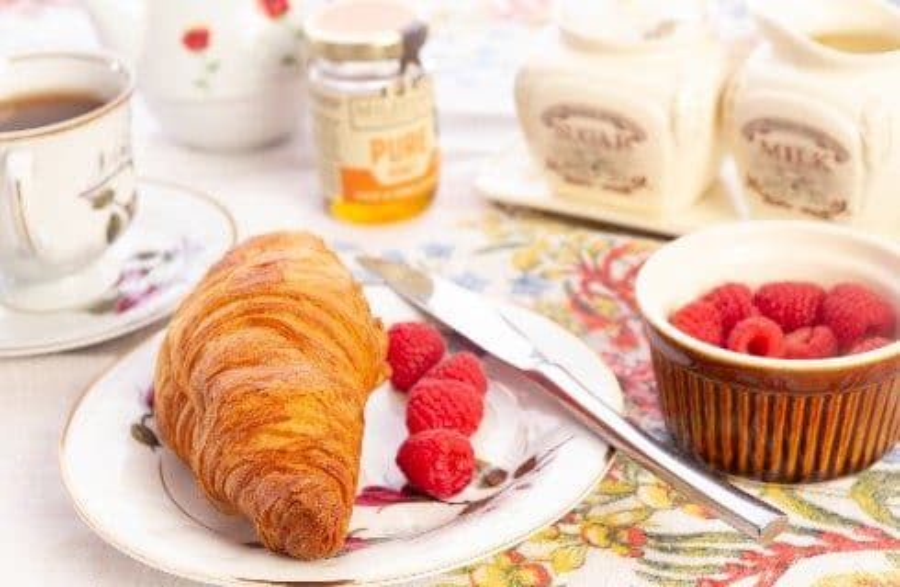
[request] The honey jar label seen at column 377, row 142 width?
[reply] About 5.2 cm, judging by the image.
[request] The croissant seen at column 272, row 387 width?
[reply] Looks like 7.8 cm.
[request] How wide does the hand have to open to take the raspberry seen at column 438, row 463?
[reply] I'd say 2.3 cm.
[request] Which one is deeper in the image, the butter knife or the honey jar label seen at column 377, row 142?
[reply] It would be the honey jar label.
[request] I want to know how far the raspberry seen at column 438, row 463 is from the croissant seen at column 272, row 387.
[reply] Just about 6.8 cm.
